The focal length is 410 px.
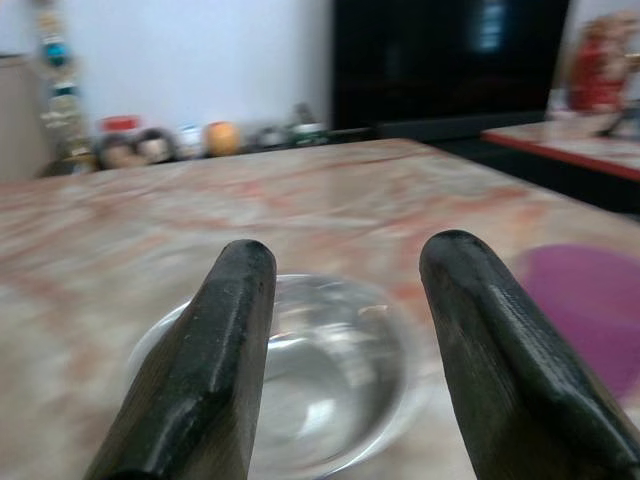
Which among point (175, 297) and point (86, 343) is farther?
point (175, 297)

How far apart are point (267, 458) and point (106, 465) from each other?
0.16 meters

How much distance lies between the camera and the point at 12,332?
301 millimetres

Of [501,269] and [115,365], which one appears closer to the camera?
[501,269]

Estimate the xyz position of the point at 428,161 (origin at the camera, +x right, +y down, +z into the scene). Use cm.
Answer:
(19.2, -14.1, 74.3)

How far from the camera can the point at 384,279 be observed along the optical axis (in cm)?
36.0

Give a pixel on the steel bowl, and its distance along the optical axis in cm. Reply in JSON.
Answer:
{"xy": [330, 371], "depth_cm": 23.7}

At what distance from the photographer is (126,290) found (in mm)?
350

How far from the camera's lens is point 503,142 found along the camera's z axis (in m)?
0.92

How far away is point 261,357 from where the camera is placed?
3.27 inches

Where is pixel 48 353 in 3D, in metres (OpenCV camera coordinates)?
(-0.192, 0.080, 0.279)

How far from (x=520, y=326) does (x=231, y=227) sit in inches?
16.69

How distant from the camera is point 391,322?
9.19 inches

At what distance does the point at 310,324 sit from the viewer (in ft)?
0.81

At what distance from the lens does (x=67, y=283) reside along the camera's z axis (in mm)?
362

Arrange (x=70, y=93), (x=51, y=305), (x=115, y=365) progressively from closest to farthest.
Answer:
(x=115, y=365) < (x=51, y=305) < (x=70, y=93)

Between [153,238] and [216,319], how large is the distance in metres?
0.41

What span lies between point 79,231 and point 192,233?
13.4 cm
